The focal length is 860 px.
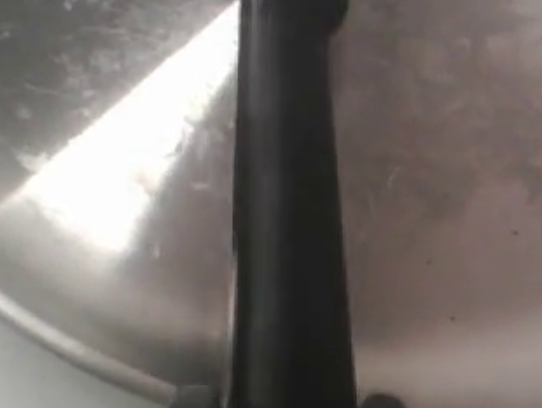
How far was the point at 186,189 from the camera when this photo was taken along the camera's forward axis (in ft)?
0.586

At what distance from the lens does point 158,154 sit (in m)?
0.182

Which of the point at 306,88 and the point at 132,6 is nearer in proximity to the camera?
the point at 306,88

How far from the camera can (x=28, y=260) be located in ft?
0.568

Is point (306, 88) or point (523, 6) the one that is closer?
point (306, 88)

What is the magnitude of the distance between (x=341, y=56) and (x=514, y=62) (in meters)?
0.039

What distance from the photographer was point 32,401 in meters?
0.169

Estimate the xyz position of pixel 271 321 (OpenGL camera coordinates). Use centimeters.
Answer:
(0.0, -1.7, -12.2)

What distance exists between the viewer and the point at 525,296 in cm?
17.2

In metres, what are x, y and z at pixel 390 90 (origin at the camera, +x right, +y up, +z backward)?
(0.027, 0.025, -0.192)

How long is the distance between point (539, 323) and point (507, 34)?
68mm

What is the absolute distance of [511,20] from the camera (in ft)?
0.652

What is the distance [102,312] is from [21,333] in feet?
0.057

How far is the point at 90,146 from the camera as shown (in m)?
0.183

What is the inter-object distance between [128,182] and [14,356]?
4.2 centimetres

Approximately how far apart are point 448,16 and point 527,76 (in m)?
0.023

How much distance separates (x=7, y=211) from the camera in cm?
17.8

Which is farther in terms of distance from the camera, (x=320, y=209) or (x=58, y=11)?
(x=58, y=11)

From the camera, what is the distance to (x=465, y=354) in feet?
0.547

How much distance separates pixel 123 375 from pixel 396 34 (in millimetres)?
97

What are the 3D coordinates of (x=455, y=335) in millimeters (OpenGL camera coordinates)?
(37, -26, -169)
